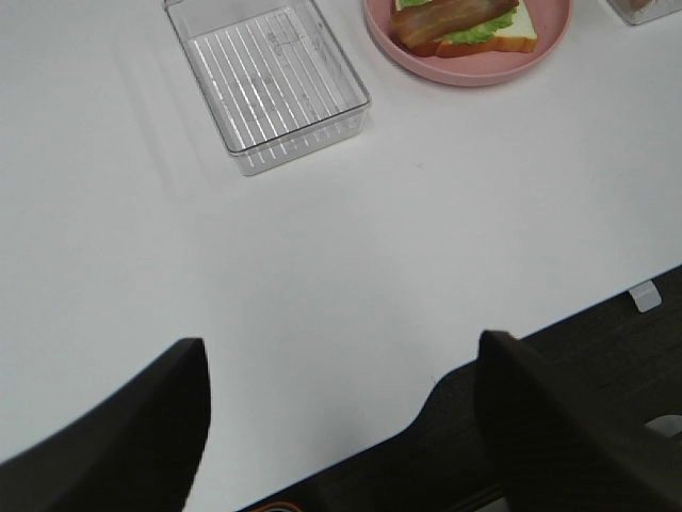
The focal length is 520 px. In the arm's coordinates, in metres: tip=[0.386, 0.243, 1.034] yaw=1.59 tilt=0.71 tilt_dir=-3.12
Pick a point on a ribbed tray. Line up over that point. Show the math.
Ribbed tray: at (268, 80)
Going straight down, the gripper lands at: (326, 408)
Offset right in the picture ~ -0.064 m
Offset up in the picture ~ 0.306 m
Picture right, in the arm's axes = (cos(yaw), sin(yaw)) = (cos(1.59), sin(1.59)) = (-0.019, 1.000)
Picture up, in the arm's axes = (-sin(yaw), cos(yaw)) = (-1.000, -0.019)
Move = offset right * picture right + offset up * picture up = -0.064 * (-0.019, 1.000) + 0.306 * (-1.000, -0.019) = (-0.305, -0.070) m
Target = tip + move = (0.386, 0.243) + (-0.305, -0.070) = (0.081, 0.173) m
Length of the move = sqrt((-0.305)**2 + (-0.070)**2) = 0.313 m
Lined up already (within 0.02 m)? 0.313 >= 0.02, so no
